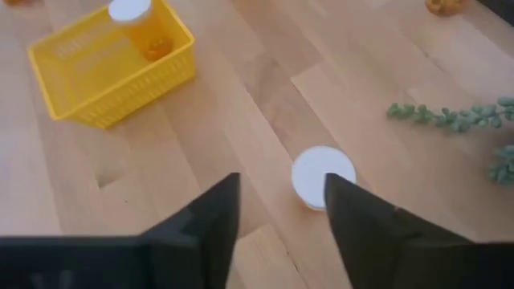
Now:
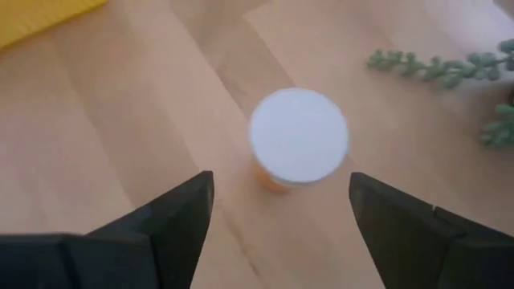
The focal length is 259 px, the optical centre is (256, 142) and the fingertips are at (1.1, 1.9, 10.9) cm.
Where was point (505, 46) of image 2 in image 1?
[503, 101]
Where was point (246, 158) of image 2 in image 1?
[289, 187]
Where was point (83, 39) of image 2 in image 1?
[180, 102]
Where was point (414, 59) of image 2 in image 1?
[425, 110]
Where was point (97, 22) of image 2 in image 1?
[189, 89]
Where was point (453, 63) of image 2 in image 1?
[460, 113]
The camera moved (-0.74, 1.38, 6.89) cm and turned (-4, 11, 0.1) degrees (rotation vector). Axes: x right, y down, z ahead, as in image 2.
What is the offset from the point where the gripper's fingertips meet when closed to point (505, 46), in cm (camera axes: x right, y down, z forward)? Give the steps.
Same point in image 1: (503, 101)
Lens distortion: small
Without the rotation = (503, 101) rotated by (4, -11, -0.1) degrees = (424, 89)
Shift in x = 424 - 505 = -81 px
Pixels from centre = 424 - 256 = 168 px
Depth = (focal length * move right - pixels from centre * move ahead) / shift = (259 * (-0.74) - 168 * 6.89) / (-81) = (-191.66 - 1157.52) / (-81) = -1349.18 / (-81) = 16.7 cm
Right of the camera: about 16.3 cm
Down from the camera: about -6.3 cm
Offset = (right, down, depth) - fingertips = (16.3, -6.3, 16.7) - (1.1, 1.9, 10.9) = (15.2, -8.2, 5.8) cm
If I closed now, would that point be between the fingertips? no
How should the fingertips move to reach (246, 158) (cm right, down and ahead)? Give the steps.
Same point in image 1: (289, 187)
Lens distortion: small, but the parallax is too slight for a reliable depth
Estimated depth: about 16.2 cm
Right of the camera = (x - centre x) * depth / focal length = (246 - 256) * 16.2 / 259 = -0.6 cm
Down from the camera = (y - centre y) * depth / focal length = (158 - 142) * 16.2 / 259 = 1.0 cm
Offset = (right, down, depth) - fingertips = (-0.6, 1.0, 16.2) - (1.1, 1.9, 10.9) = (-1.7, -0.9, 5.3) cm
If I closed now, would that point be between the fingertips? no
